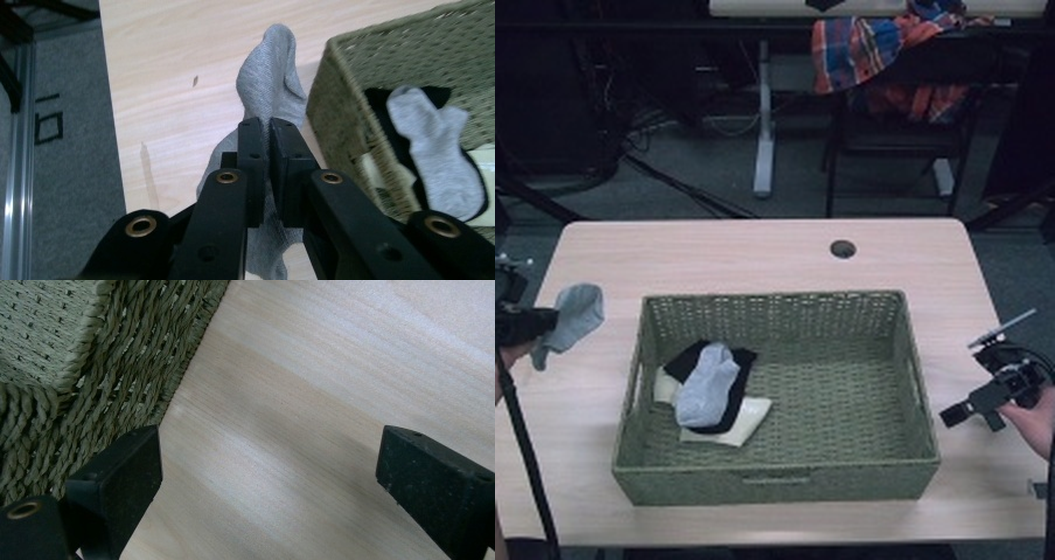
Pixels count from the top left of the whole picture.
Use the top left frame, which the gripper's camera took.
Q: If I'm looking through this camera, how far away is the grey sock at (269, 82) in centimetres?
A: Its depth is about 13.3 cm.
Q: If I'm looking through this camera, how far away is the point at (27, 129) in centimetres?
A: Its depth is about 100.4 cm.
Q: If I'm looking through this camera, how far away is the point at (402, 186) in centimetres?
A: Its depth is about 16.7 cm.
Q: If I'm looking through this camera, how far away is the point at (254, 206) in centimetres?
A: Its depth is about 8.8 cm.
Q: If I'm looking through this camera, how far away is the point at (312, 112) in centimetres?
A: Its depth is about 28.8 cm.
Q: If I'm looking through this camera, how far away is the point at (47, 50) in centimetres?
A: Its depth is about 112.8 cm.
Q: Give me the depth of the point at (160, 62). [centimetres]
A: It's about 34.3 cm away.
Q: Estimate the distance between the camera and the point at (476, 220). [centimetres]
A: Approximately 24.6 cm.
